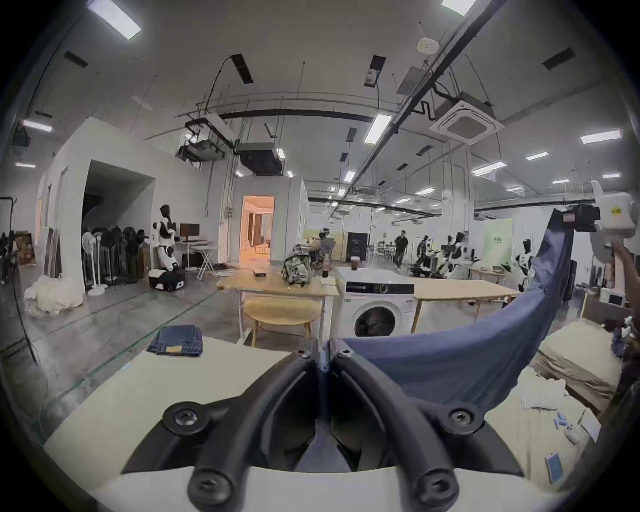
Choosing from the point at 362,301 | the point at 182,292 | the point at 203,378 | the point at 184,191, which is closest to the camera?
the point at 203,378

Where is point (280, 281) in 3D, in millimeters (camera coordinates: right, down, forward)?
(-347, 220, 1622)

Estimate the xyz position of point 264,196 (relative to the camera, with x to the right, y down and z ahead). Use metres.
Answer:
(-1.884, -2.017, 6.038)

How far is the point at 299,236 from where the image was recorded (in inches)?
265.11

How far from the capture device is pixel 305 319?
62.43 inches

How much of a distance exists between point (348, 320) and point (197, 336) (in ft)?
3.447

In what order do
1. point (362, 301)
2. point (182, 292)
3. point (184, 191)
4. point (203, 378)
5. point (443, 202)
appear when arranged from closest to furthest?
point (203, 378), point (362, 301), point (182, 292), point (184, 191), point (443, 202)

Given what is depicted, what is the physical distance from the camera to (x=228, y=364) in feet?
2.225

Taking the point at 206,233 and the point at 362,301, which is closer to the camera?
the point at 362,301

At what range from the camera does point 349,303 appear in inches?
54.32

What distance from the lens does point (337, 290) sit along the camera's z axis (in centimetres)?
149.0

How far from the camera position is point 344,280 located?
1.406 m

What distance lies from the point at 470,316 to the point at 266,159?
20.089 ft

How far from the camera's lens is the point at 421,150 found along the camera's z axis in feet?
21.394

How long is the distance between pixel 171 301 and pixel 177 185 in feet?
11.401

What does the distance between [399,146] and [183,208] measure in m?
8.166

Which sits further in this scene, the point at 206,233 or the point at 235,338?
the point at 206,233

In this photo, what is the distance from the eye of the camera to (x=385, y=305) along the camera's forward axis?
139.2 centimetres

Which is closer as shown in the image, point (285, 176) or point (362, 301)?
point (362, 301)

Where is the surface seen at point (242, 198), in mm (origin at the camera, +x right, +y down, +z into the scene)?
(-2685, -2008, 5985)

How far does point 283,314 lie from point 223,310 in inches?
54.10

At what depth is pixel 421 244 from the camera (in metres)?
6.339

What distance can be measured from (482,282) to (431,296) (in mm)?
1547
